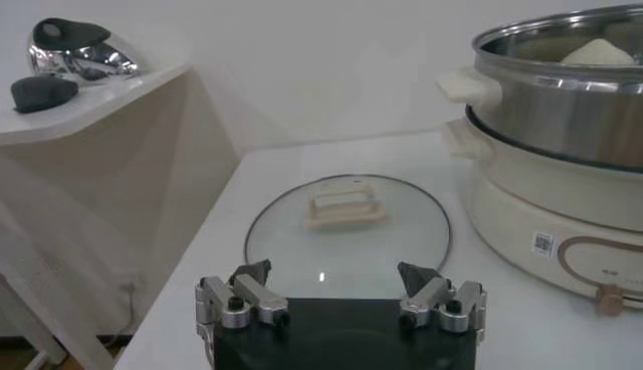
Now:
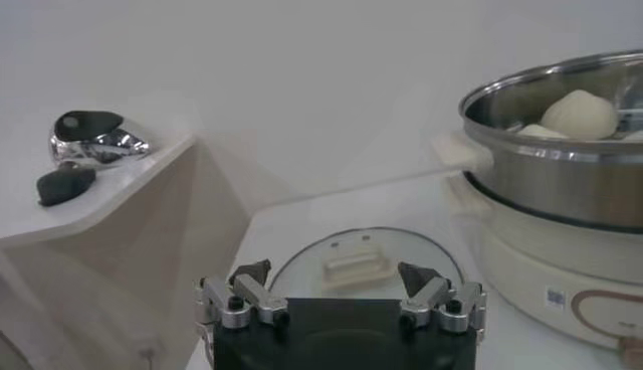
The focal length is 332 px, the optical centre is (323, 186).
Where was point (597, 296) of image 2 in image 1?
[586, 242]
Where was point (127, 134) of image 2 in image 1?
[114, 51]
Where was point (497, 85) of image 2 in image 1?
[516, 29]
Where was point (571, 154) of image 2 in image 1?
[589, 84]
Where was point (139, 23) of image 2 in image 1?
out of view
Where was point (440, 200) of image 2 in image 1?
[435, 155]
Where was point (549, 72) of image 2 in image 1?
[571, 21]
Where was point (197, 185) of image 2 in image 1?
[187, 119]
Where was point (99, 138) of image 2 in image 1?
[83, 51]
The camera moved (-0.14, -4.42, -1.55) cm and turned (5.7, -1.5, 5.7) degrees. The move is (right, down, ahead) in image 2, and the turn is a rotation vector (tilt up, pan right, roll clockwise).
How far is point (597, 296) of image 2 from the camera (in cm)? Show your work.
In image 1: (586, 242)
Lens distortion: small
Corrected for the turn = (586, 242) rotated by (-5.7, 1.5, -5.7) degrees = (612, 250)
Disparity in y = 250 − 296 = -46 px
Pixels from centre = 250 − 186 = 64 px
Depth = (focal length × move down − pixels from centre × move ahead) / disparity = (332 × (-4.42) − 64 × (-1.55)) / (-46) = (-1467.44 − (-99.2)) / (-46) = -1368.24 / (-46) = 29.7 cm
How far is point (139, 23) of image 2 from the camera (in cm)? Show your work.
In image 1: out of view, so can't triangulate
Depth by eye ≈ 60.4 cm
